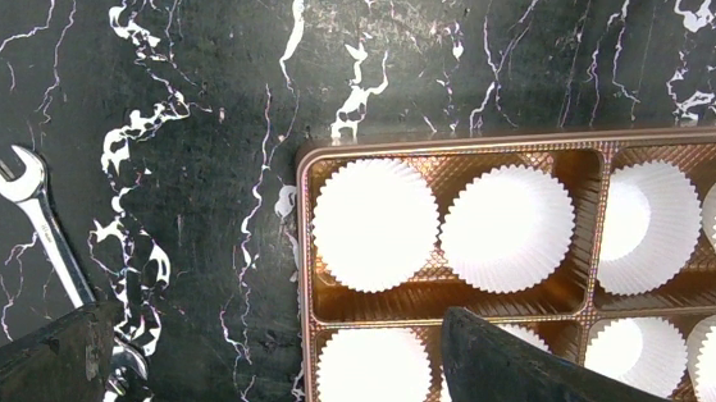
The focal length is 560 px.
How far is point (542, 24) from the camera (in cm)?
31.0
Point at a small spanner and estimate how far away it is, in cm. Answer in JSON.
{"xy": [23, 188], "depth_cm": 33.4}
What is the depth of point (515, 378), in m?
0.103
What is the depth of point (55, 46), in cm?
31.4
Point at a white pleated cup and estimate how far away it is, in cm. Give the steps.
Position in the image: (653, 201)
Endpoints: (645, 290), (658, 161)
Apparent size = √((658 - 645)² + (290 - 161)²) = 130 px
True size ≈ 7.5 cm
Distance from the camera = focal length · true size / apparent size = 560 · 7.5 / 130 = 32.3 cm
